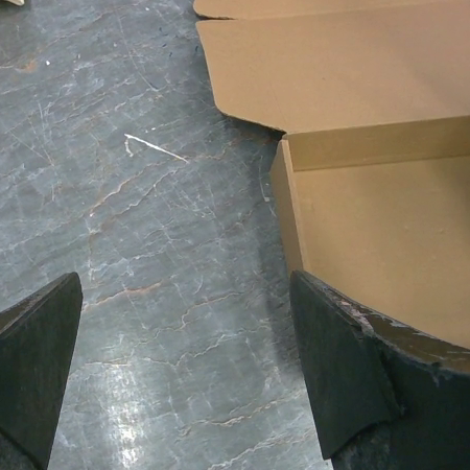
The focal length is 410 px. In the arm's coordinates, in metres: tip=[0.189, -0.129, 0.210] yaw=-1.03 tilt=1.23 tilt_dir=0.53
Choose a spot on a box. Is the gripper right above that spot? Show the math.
Box: at (399, 193)
Where the gripper would land: (180, 336)
Error right in the image ≈ 0.200 m
Error up in the image ≈ 0.123 m
Image right, in the arm's axes = (cos(yaw), sin(yaw)) = (cos(-1.03), sin(-1.03)) = (0.515, -0.857)
Image up, in the arm's axes = (-sin(yaw), cos(yaw)) = (0.857, 0.515)
Move = error right · image right + error up · image up = 0.200 · (0.515, -0.857) + 0.123 · (0.857, 0.515) = (0.208, -0.108) m
New position = tip + move = (0.189, -0.129) + (0.208, -0.108) = (0.397, -0.237) m
Length of the move = √(0.208² + (-0.108)²) = 0.234 m
Lined up (within 0.02 m)? 0.234 ≥ 0.02, so no
